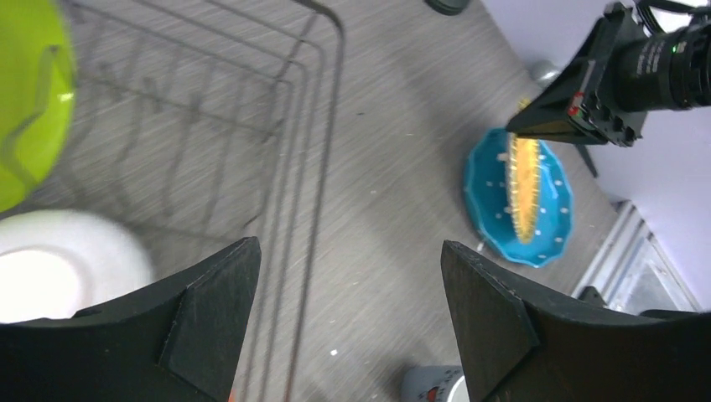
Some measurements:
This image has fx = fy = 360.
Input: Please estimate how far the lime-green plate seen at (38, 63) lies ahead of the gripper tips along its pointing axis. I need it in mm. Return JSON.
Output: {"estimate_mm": 139}
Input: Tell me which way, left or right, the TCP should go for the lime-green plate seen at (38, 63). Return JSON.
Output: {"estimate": "left"}
